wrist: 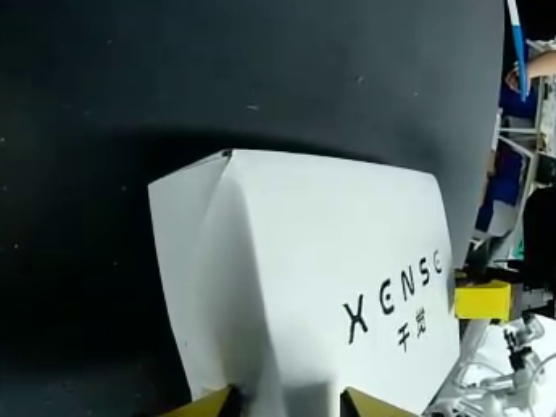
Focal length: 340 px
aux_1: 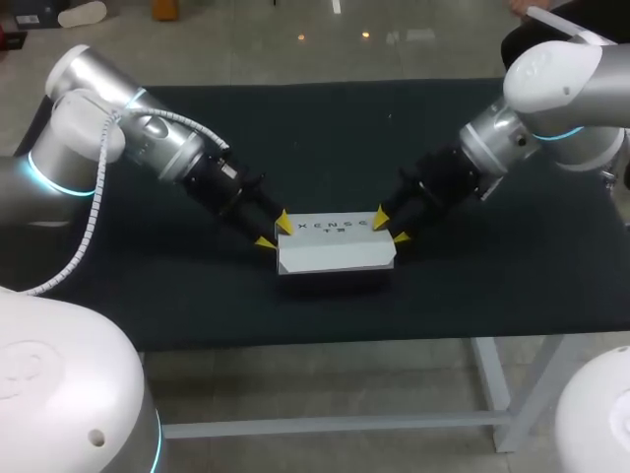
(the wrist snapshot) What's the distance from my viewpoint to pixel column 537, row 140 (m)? 3.218 m
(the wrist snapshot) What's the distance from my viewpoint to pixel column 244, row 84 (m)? 0.138 m
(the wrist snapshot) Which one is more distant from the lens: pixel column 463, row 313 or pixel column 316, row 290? pixel column 463, row 313
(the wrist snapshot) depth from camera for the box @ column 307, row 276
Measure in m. 0.110 m
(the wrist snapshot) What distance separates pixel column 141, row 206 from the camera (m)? 0.118 m
